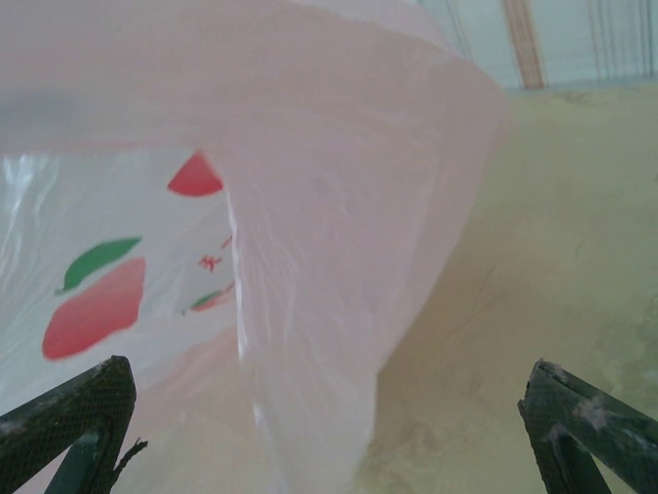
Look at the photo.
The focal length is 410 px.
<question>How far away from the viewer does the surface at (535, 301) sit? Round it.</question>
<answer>34 centimetres or so.</answer>
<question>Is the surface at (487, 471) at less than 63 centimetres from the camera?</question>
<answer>Yep.</answer>
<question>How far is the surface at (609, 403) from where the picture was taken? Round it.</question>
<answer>The camera is 7 centimetres from the surface at (609, 403).</answer>
